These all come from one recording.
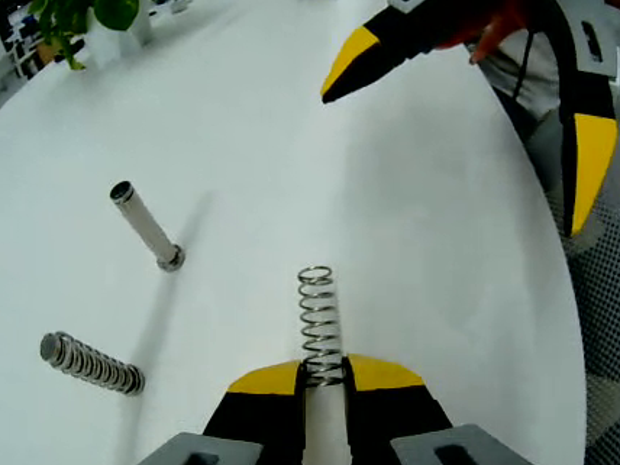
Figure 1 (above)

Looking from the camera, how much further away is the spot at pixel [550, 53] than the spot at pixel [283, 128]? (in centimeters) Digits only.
22.9
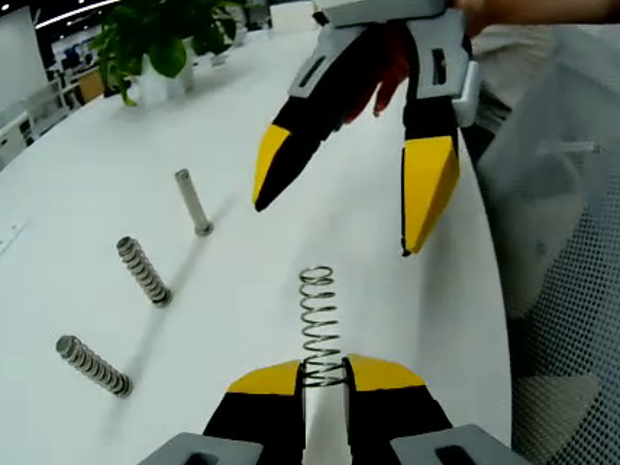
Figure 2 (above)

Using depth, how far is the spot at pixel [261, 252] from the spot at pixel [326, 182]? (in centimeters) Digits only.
9.8
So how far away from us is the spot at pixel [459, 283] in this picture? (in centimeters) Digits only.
18.8
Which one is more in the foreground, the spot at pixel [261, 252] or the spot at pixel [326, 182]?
spot at pixel [261, 252]
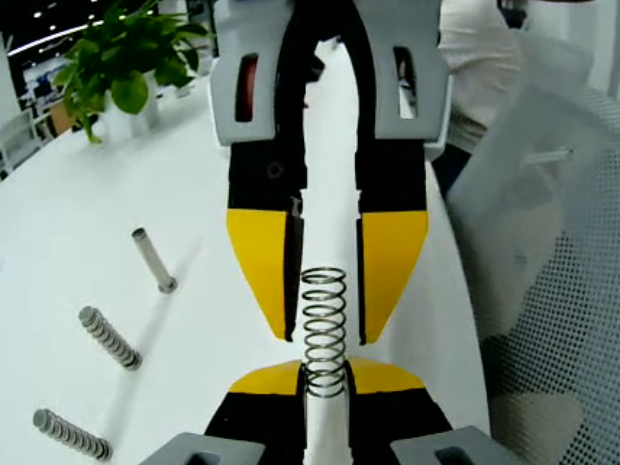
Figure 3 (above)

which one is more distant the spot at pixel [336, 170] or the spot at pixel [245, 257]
spot at pixel [336, 170]
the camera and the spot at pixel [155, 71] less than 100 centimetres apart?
Yes
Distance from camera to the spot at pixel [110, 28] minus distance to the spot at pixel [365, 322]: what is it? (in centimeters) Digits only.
29.0
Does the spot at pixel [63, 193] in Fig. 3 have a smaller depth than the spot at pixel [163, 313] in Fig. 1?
No
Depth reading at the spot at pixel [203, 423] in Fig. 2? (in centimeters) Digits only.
14.0
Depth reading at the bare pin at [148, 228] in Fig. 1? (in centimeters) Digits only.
13.6
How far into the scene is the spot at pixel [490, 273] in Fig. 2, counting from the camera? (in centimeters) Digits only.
18.9
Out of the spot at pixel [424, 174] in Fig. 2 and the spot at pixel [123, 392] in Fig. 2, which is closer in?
spot at pixel [424, 174] in Fig. 2
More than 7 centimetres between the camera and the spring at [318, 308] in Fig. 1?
Yes
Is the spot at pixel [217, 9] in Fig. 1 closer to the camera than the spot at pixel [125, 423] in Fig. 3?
No
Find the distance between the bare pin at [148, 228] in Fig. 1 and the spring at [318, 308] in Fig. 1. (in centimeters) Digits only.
9.1
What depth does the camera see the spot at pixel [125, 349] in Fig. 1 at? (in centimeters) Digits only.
13.4
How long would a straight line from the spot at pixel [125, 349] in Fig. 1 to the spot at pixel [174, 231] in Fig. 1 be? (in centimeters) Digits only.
7.8
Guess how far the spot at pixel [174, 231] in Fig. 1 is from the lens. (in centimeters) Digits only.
17.8
